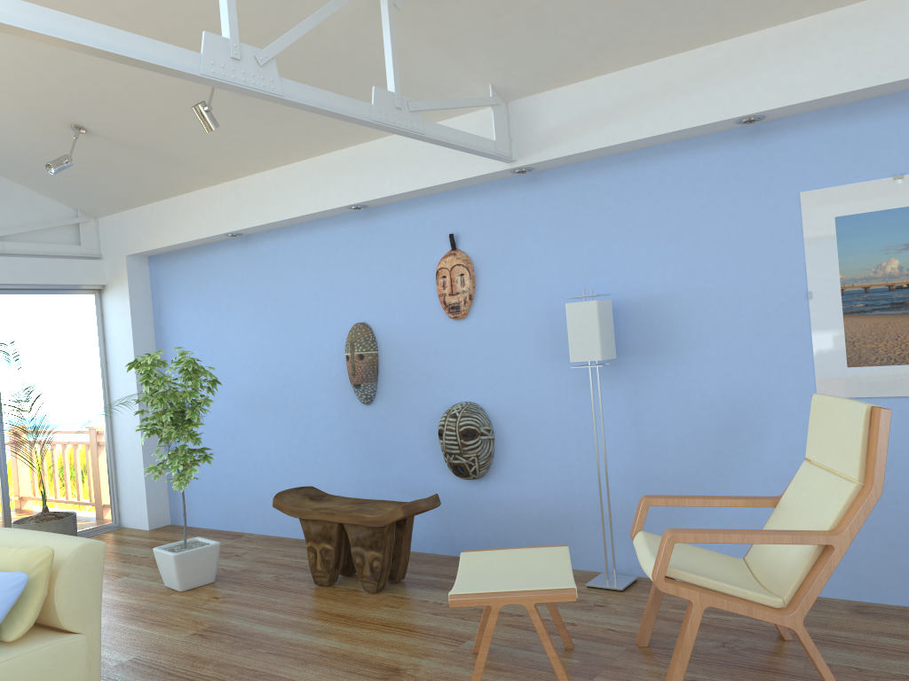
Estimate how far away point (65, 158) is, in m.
4.972
